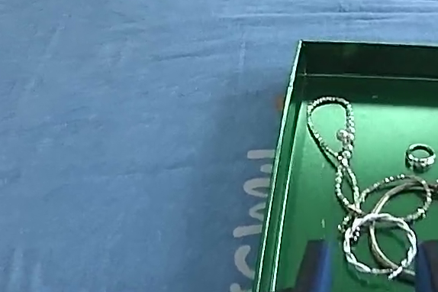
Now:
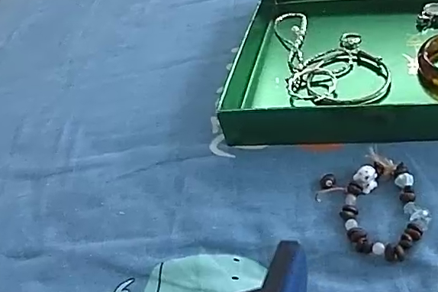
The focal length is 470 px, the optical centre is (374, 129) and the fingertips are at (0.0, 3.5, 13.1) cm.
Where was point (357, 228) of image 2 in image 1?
out of view
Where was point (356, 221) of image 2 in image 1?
out of view
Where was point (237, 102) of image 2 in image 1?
[272, 261]
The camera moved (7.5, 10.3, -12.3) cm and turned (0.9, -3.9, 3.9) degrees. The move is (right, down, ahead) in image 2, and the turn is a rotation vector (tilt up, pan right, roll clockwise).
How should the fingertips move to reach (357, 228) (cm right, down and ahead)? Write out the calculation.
Same point in image 1: out of view, so can't triangulate
Depth ~ 28.6 cm
Right of the camera = (x - centre x) * depth / focal length = (357 - 374) * 28.6 / 470 = -1.0 cm
Down from the camera = (y - centre y) * depth / focal length = (228 - 129) * 28.6 / 470 = 6.0 cm
Offset = (right, down, depth) - fingertips = (-1.0, 6.0, 28.6) - (0.0, 3.5, 13.1) = (-1.0, 2.5, 15.5) cm
If I closed now, would that point be between the fingertips? no
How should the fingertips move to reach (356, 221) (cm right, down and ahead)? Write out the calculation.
Same point in image 1: out of view, so can't triangulate
Depth ~ 29.5 cm
Right of the camera = (x - centre x) * depth / focal length = (356 - 374) * 29.5 / 470 = -1.1 cm
Down from the camera = (y - centre y) * depth / focal length = (221 - 129) * 29.5 / 470 = 5.8 cm
Offset = (right, down, depth) - fingertips = (-1.1, 5.8, 29.5) - (0.0, 3.5, 13.1) = (-1.1, 2.3, 16.4) cm
If I closed now, would that point be between the fingertips? no
